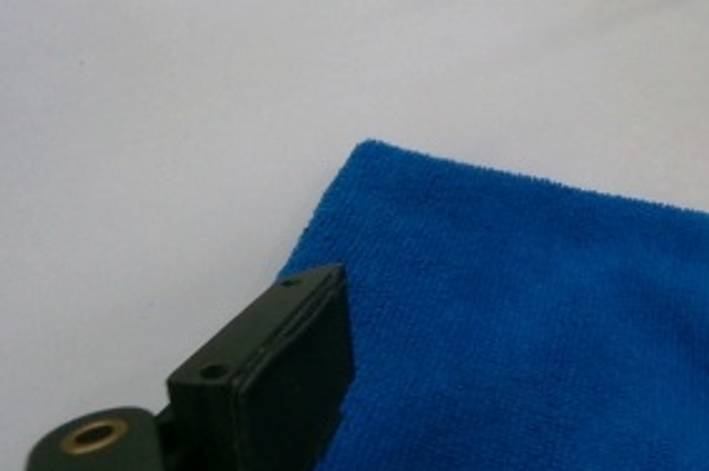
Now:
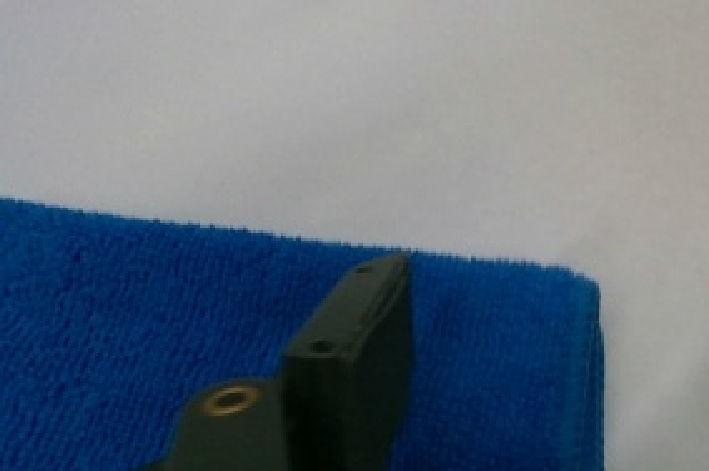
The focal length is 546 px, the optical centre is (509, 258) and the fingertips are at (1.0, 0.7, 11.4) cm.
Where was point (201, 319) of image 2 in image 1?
[516, 234]
